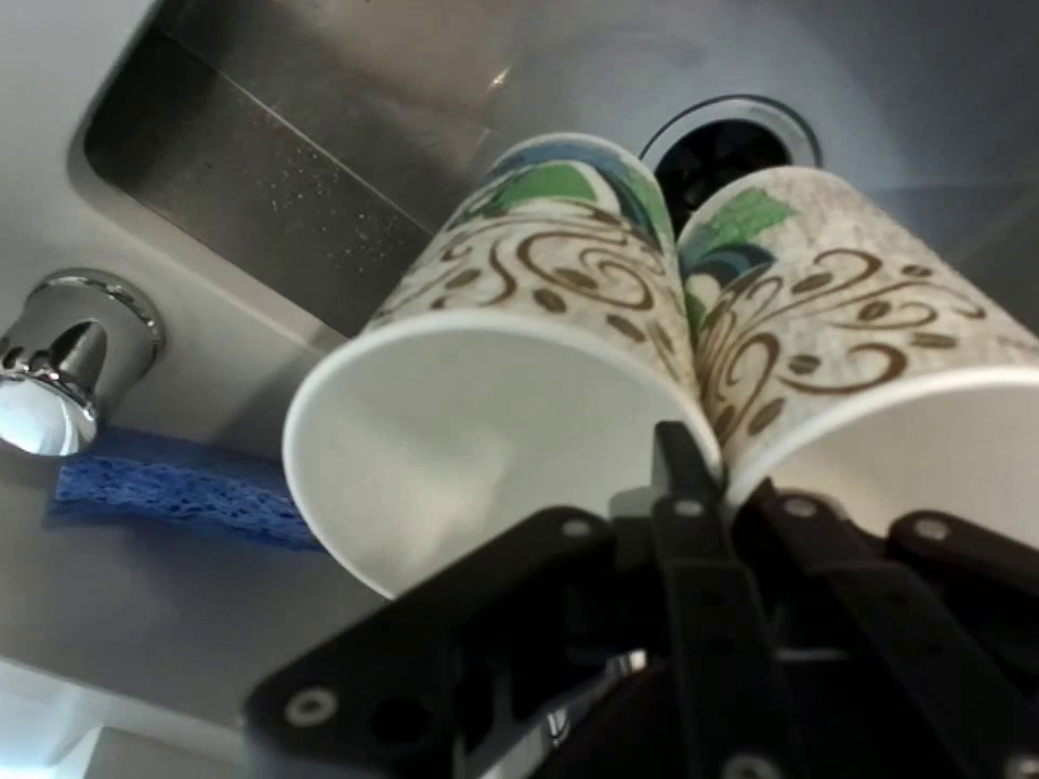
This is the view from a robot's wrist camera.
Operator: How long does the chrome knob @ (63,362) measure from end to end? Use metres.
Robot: 0.068 metres
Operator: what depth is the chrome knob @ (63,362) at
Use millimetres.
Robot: 255 millimetres
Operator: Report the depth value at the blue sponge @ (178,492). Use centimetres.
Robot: 28.3 centimetres
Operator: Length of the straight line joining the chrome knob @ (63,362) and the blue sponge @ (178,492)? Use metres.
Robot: 0.058 metres
